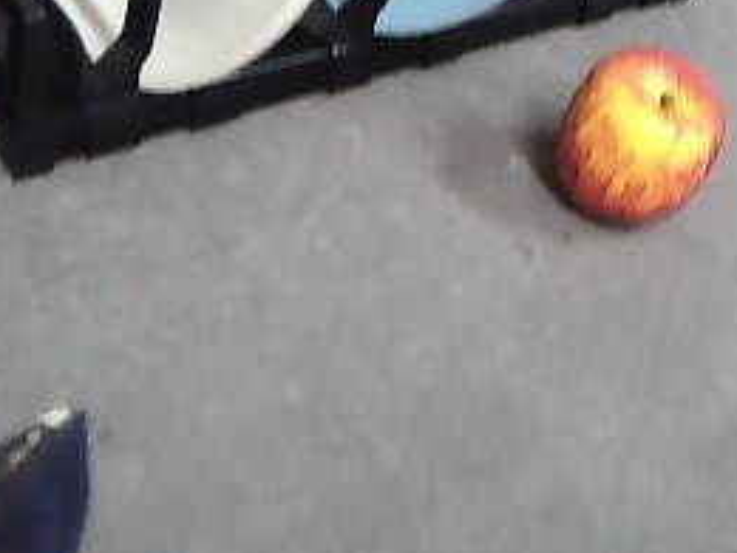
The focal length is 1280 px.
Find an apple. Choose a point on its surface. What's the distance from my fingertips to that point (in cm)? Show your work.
Where the fingertips would meet: at (538, 498), depth ≈ 12.3 cm
Apple: at (642, 129), depth ≈ 54.6 cm
Forward = object depth − fingertip depth = 54.6 − 12.3 = 42.3 cm
Right of the fingertips ≈ 4.7 cm
Down from the fingertips ≈ -5.5 cm
Straight-line distance = √(forward² + right² + down²) = √(42.3² + 4.7² + (-5.5)²) = 42.9 cm
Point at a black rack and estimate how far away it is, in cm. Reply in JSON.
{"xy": [58, 103], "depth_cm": 49.1}
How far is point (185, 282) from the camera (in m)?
0.481
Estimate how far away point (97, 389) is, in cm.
43.6
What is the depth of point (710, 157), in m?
0.568
